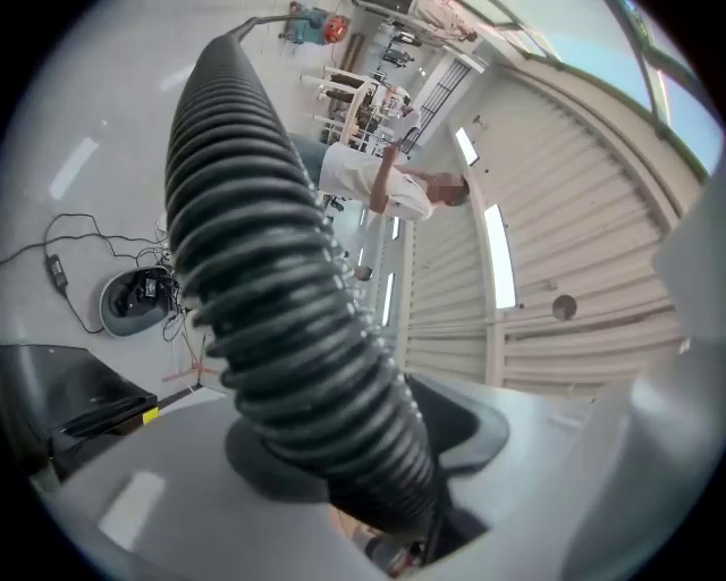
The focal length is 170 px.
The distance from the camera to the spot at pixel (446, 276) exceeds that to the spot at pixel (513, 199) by 103 cm.
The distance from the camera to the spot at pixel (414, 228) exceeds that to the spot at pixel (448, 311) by 151 cm.
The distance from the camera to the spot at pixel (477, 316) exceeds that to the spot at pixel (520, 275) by 45 cm.
